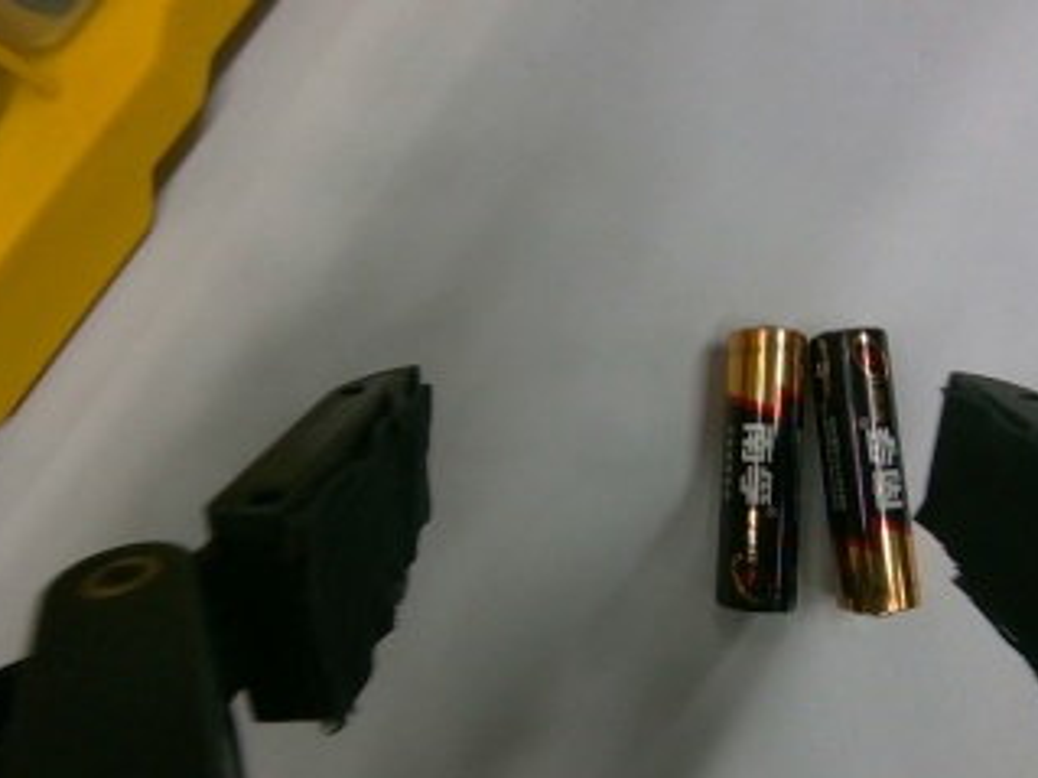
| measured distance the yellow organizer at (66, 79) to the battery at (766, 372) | 0.13 m |
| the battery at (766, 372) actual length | 0.05 m |
